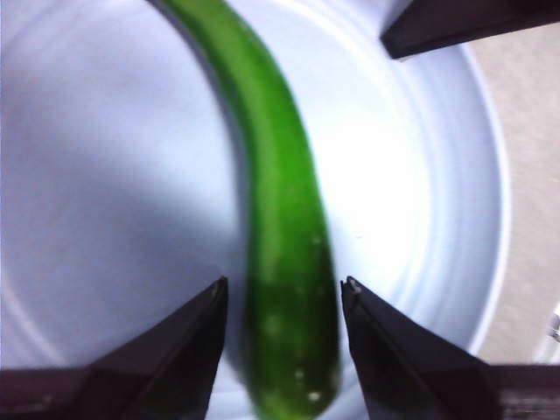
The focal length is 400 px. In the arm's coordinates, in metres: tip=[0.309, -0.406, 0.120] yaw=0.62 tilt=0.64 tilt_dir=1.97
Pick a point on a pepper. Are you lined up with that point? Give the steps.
Pepper: at (280, 220)
Going straight down, the gripper lands at: (271, 297)
Error right in the picture ≈ 0.004 m
Error up in the picture ≈ 0.035 m
Picture right, in the arm's axes = (cos(yaw), sin(yaw)) = (cos(0.62), sin(0.62)) = (0.814, 0.581)
Picture up, in the arm's axes = (-sin(yaw), cos(yaw)) = (-0.581, 0.814)
Move = error right · picture right + error up · picture up = 0.004 · (0.814, 0.581) + 0.035 · (-0.581, 0.814) = (-0.017, 0.031) m
Goal = tip + move = (0.309, -0.406) + (-0.017, 0.031) = (0.292, -0.375) m
Length of the move = √((-0.017)² + 0.031²) = 0.035 m
Lined up (within 0.02 m)? 0.035 ≥ 0.02, so no
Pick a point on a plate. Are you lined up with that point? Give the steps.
Plate: at (411, 175)
Going straight down, the gripper lands at: (271, 297)
Error right in the picture ≈ 0.072 m
Error up in the picture ≈ 0.061 m
Picture right, in the arm's axes = (cos(yaw), sin(yaw)) = (cos(0.62), sin(0.62)) = (0.814, 0.581)
Picture up, in the arm's axes = (-sin(yaw), cos(yaw)) = (-0.581, 0.814)
Move = error right · picture right + error up · picture up = 0.072 · (0.814, 0.581) + 0.061 · (-0.581, 0.814) = (0.023, 0.091) m
Goal = tip + move = (0.309, -0.406) + (0.023, 0.091) = (0.332, -0.315) m
Length of the move = √(0.023² + 0.091²) = 0.094 m
Lined up (within 0.02 m)? 0.094 ≥ 0.02, so no
